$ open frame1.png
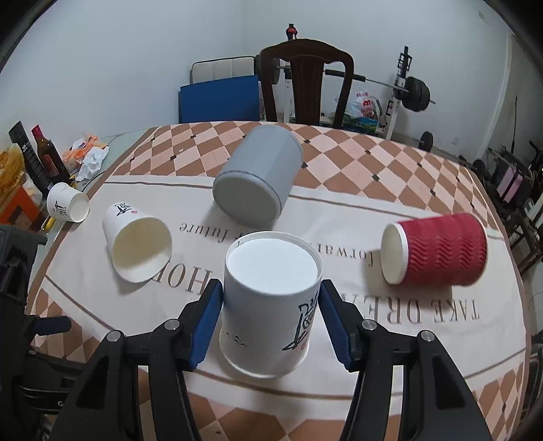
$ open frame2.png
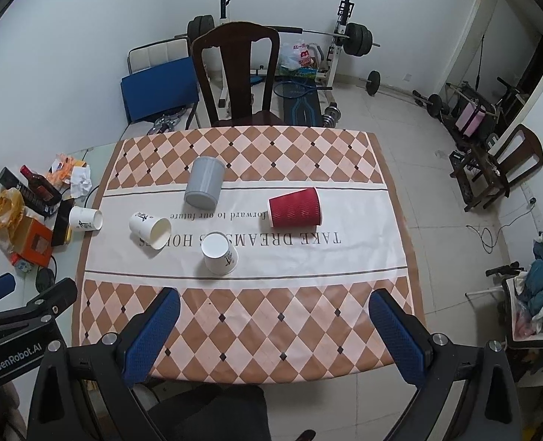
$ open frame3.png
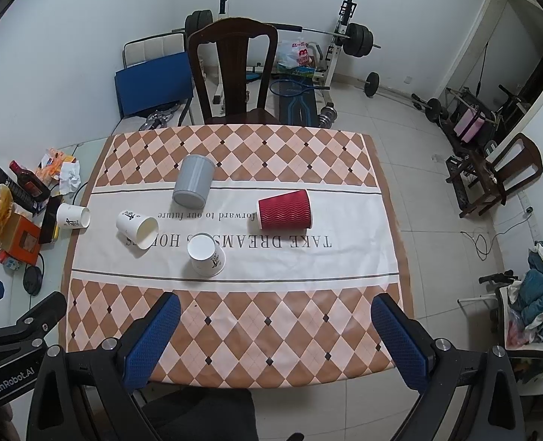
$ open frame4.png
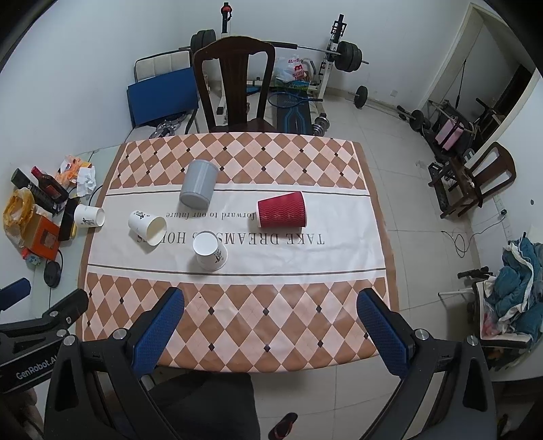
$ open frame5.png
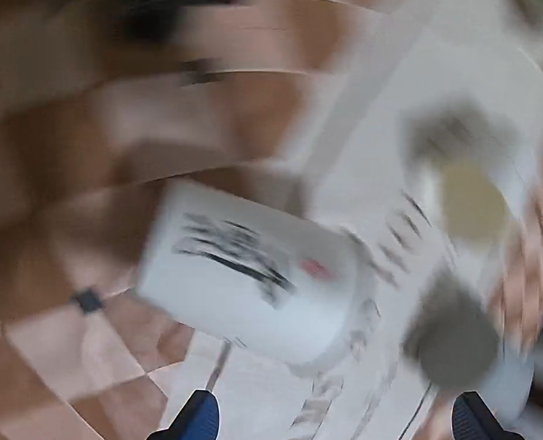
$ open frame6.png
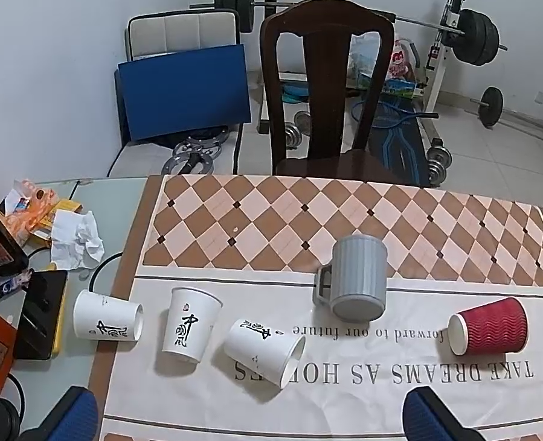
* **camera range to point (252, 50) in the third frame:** 181.0 cm
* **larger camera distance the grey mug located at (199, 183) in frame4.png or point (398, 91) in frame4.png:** point (398, 91) in frame4.png
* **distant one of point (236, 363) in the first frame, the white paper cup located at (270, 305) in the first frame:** point (236, 363) in the first frame
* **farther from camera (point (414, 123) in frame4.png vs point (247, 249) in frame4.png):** point (414, 123) in frame4.png
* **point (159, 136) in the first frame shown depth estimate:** 38.8 cm
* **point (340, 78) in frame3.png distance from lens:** 211.6 cm
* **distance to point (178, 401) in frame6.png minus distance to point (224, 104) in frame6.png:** -83.3 cm
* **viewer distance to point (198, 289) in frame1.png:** 18.1 cm
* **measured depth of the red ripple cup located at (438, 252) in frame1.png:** 12.8 cm
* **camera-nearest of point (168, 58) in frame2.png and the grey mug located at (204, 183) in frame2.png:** the grey mug located at (204, 183) in frame2.png
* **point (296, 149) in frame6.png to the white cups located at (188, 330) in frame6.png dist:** 148.7 cm
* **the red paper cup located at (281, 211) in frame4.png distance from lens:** 45.9 cm
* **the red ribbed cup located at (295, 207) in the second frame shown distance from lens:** 47.1 cm
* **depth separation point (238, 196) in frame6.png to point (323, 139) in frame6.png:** 53.6 cm
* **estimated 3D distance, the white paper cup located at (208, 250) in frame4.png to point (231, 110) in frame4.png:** 96.3 cm
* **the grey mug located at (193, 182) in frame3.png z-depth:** 46.7 cm
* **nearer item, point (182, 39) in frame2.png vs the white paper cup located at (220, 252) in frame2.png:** the white paper cup located at (220, 252) in frame2.png
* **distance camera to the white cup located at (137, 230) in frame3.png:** 41.6 cm
